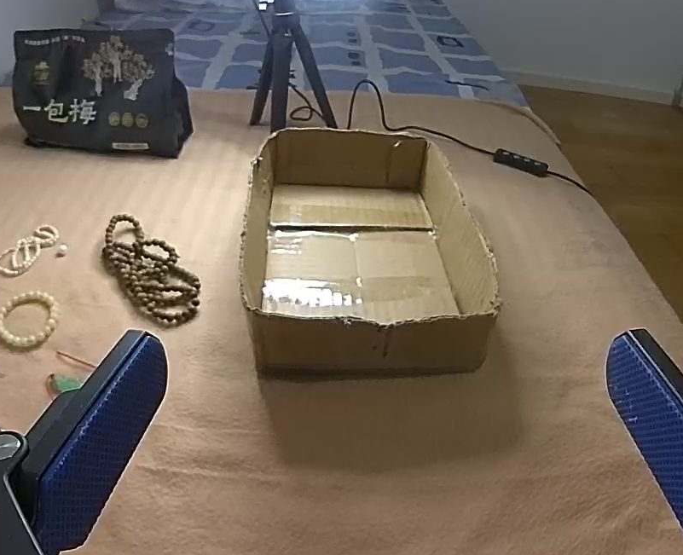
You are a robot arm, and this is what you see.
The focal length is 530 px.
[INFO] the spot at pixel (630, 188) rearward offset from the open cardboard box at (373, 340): 94 cm
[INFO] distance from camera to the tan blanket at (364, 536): 27 cm
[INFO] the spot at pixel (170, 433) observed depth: 32 cm
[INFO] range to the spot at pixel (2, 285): 40 cm
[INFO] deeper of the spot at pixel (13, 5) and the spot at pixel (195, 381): the spot at pixel (13, 5)
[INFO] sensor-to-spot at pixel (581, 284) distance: 45 cm
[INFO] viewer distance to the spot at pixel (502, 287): 44 cm
